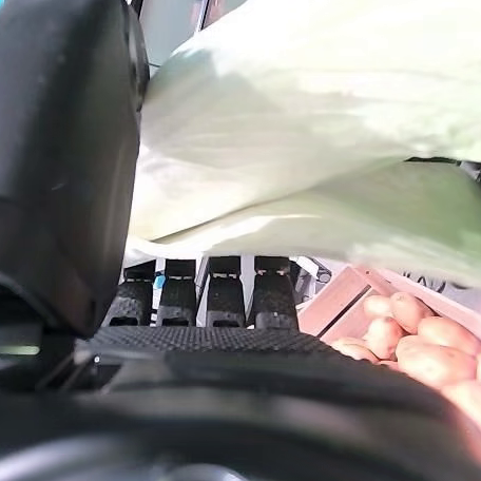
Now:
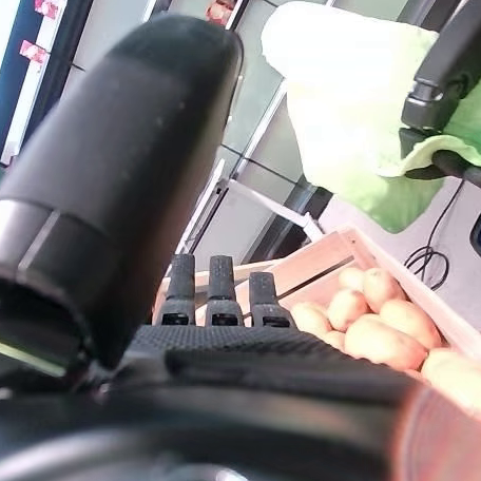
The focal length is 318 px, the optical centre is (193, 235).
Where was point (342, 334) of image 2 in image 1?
[390, 362]
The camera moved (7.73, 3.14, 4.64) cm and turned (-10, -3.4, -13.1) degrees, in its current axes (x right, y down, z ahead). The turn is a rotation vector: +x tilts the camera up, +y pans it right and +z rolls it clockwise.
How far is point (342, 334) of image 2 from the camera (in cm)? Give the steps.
Same point in image 1: (390, 362)
Lens distortion: small
Corrected for the turn = (390, 362) rotated by (10, 3.4, 13.1) degrees = (376, 346)
Shift in x = 376 - 342 = 34 px
Pixels from centre = 376 - 193 = 183 px
Depth = (focal length * move right - pixels from centre * move ahead) / shift = (318 * 7.73 - 183 * 4.64) / 34 = (2458.14 - 849.12) / 34 = 1609.02 / 34 = 47.3 cm
